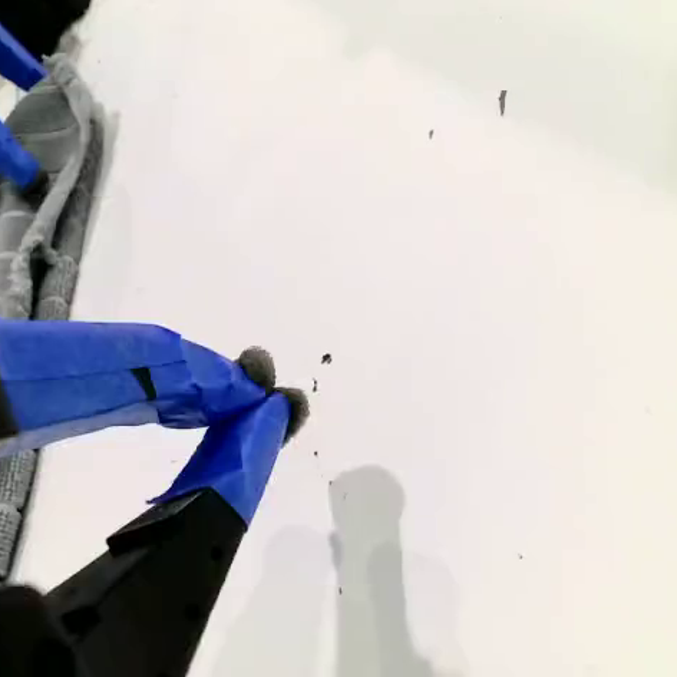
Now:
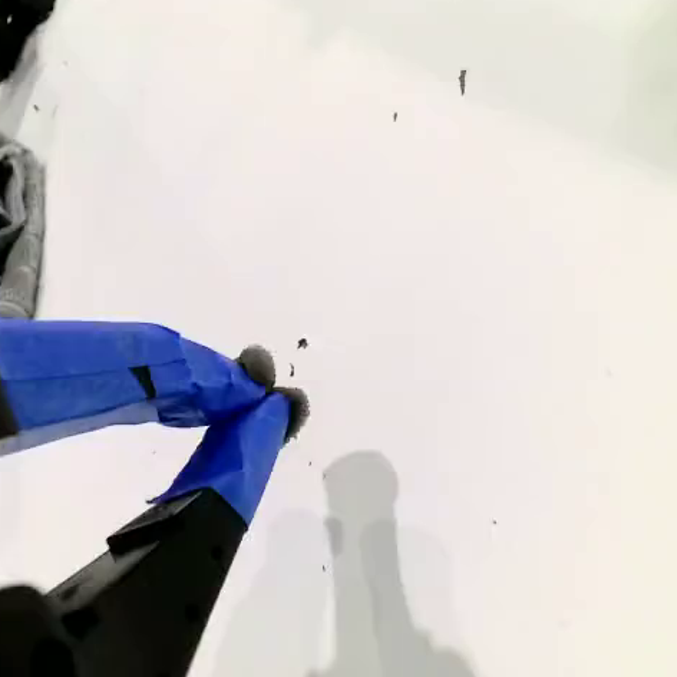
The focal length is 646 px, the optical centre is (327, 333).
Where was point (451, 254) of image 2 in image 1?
[477, 275]
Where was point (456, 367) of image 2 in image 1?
[476, 390]
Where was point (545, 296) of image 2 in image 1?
[572, 323]
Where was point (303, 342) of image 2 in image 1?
[327, 357]
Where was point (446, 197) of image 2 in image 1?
[476, 217]
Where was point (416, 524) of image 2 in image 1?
[424, 547]
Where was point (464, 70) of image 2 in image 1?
[504, 91]
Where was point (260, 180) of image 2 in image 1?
[290, 189]
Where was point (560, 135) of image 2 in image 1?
[596, 161]
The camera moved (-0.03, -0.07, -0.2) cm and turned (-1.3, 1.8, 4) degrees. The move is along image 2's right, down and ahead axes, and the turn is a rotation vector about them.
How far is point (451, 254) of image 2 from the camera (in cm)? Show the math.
Match in image 1: (477, 275)
Lens distortion: small
With the camera's turn undone = (477, 275) rotated by (1.3, -1.8, -4) degrees = (451, 251)
Parallax in y = 251 - 254 = -3 px, too small to triangulate
Depth by eye: about 17.1 cm
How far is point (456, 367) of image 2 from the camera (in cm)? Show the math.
Match in image 1: (476, 390)
Lens distortion: small
With the camera's turn undone = (476, 390) rotated by (1.3, -1.8, -4) degrees = (458, 365)
Parallax in x = 458 - 456 = 2 px, too small to triangulate
Depth by eye: about 15.6 cm
